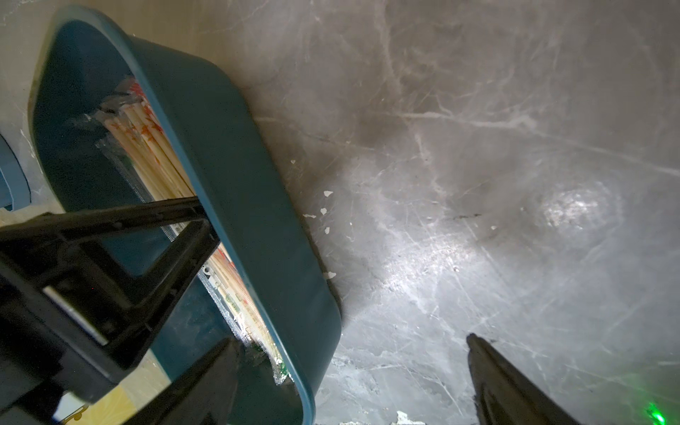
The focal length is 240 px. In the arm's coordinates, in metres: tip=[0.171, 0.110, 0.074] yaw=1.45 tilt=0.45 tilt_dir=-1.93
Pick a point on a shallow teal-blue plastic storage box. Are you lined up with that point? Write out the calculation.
Shallow teal-blue plastic storage box: pixel (90, 54)
Where the gripper would land: (390, 260)
Offset right in the image ~ -0.163 m
Offset up in the image ~ 0.111 m
Image right, in the arm's axes = (cos(yaw), sin(yaw)) = (cos(1.45), sin(1.45)) = (0.121, 0.993)
Image up, in the arm's axes = (-sin(yaw), cos(yaw)) = (-0.993, 0.121)
Move = offset right * image right + offset up * image up = -0.163 * (0.121, 0.993) + 0.111 * (-0.993, 0.121) = (-0.130, -0.148) m
New position = tip + move = (0.171, 0.110) + (-0.130, -0.148) = (0.041, -0.038) m
Length of the move = sqrt((-0.130)**2 + (-0.148)**2) = 0.197 m
Lined up (within 0.02 m)? 0.197 >= 0.02, so no
